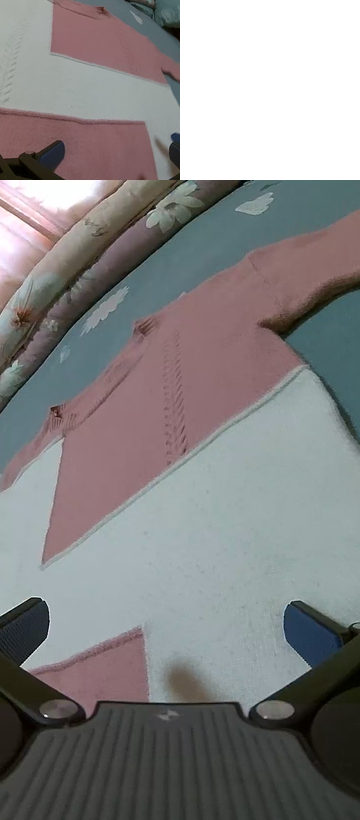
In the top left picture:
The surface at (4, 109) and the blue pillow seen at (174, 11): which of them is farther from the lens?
the blue pillow seen at (174, 11)
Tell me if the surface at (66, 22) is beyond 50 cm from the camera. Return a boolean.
false
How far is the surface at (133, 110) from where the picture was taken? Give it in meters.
0.24 m
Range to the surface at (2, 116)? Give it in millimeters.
135 mm
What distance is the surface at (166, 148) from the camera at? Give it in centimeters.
22 cm
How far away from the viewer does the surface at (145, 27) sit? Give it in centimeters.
68 cm
